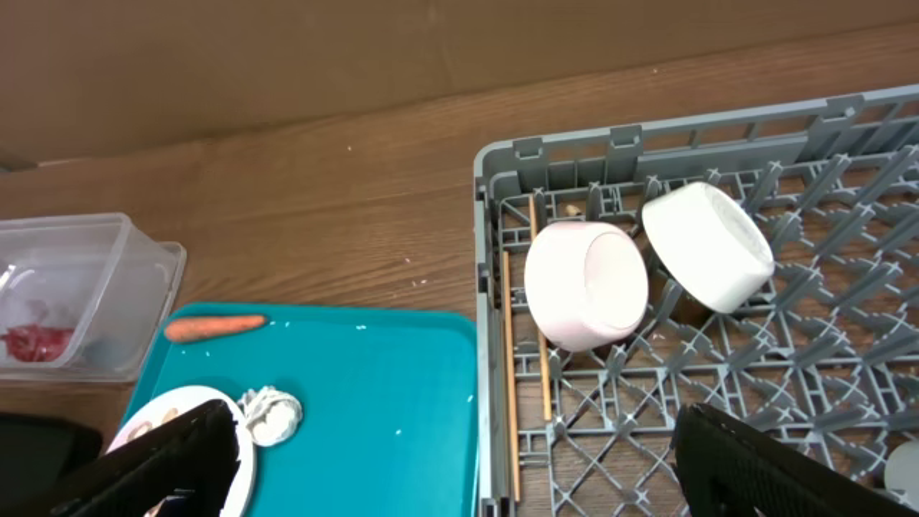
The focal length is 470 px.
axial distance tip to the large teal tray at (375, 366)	33.6 centimeters
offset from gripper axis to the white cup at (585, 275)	Right 10.0 centimeters / down 9.5 centimeters
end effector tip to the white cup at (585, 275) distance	29.1 centimeters
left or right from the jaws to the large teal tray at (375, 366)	Left
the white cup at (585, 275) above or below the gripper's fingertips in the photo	Above
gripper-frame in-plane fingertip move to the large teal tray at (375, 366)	Left 8.8 centimeters / down 24.6 centimeters
